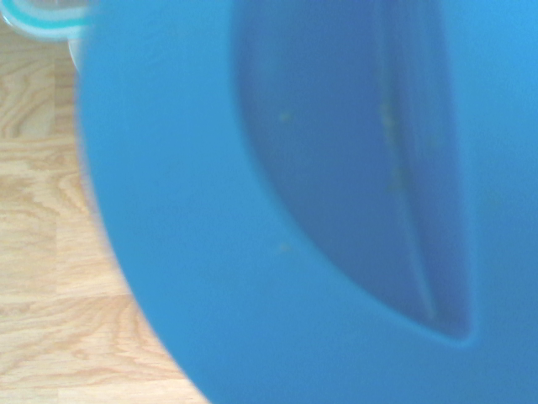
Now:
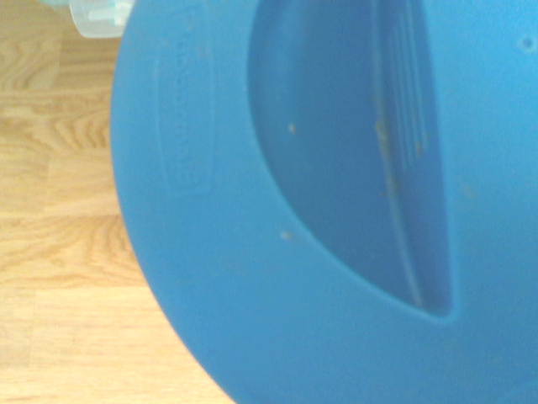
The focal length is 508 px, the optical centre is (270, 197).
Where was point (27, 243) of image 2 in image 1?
[41, 333]
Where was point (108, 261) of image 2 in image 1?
[139, 350]
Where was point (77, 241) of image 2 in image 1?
[100, 328]
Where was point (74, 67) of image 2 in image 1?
[74, 108]
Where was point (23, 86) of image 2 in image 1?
[14, 134]
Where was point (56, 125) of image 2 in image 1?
[60, 184]
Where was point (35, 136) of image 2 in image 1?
[36, 199]
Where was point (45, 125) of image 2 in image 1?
[47, 184]
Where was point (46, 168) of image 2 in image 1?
[54, 239]
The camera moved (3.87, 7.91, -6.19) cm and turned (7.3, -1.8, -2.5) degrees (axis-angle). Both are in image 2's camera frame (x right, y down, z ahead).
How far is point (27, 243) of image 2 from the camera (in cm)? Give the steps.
In image 1: (41, 333)
Lens distortion: small
Without the rotation = (41, 333) rotated by (-7.3, 1.8, 2.5) degrees = (44, 392)
Parallax in y = 392 - 243 = 149 px
Pixels from centre = 392 - 197 = 195 px
Depth = (focal length * move down - pixels from centre * move ahead) / parallax = (508 * 7.91 - 195 * (-6.19)) / 149 = (4018.28 - (-1207.05)) / 149 = 5225.33 / 149 = 35.1 cm
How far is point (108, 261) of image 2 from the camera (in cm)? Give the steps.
In image 1: (139, 350)
Lens distortion: small
Without the rotation = (139, 350) rotated by (-7.3, 1.8, 2.5) degrees = (142, 416)
Parallax in y = 416 - 261 = 155 px
Pixels from centre = 416 - 197 = 219 px
Depth = (focal length * move down - pixels from centre * move ahead) / parallax = (508 * 7.91 - 219 * (-6.19)) / 155 = (4018.28 - (-1355.61)) / 155 = 5373.89 / 155 = 34.7 cm
